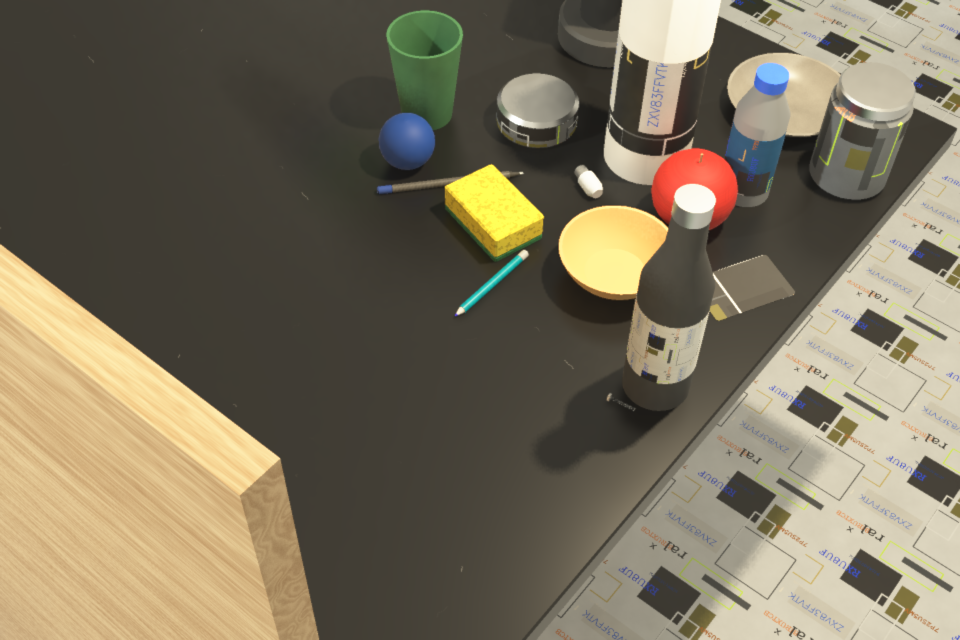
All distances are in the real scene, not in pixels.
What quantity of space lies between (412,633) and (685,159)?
1.682 feet

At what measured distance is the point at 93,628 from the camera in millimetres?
865

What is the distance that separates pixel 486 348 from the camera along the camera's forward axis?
43.09 inches

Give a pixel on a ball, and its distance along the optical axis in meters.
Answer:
(406, 141), 1.195 meters

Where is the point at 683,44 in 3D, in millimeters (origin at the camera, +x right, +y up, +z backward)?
(183, 248, -1092)

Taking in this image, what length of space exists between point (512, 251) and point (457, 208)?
69mm

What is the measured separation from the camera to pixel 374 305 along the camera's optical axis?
1.12 metres

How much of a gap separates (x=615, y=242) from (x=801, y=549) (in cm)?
91.2

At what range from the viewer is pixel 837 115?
1155 mm

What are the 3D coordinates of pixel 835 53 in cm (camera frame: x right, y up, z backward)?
(77.5, 58.1, -264.3)

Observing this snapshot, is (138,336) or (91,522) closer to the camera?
(91,522)

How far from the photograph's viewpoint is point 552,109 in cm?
124.6

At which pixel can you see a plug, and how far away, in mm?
[588, 182], 1206 mm

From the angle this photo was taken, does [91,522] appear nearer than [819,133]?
Yes

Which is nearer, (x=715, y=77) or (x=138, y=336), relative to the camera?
(x=138, y=336)

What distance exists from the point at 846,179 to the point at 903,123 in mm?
79

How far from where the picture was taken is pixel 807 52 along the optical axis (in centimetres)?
264.4

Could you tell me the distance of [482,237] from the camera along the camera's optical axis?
1157 millimetres

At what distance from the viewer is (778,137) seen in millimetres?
1143
